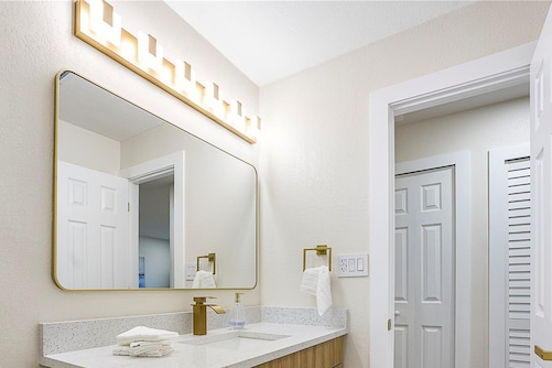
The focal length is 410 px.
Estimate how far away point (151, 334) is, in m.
1.338
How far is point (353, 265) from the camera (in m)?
2.106
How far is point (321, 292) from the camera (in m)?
2.117
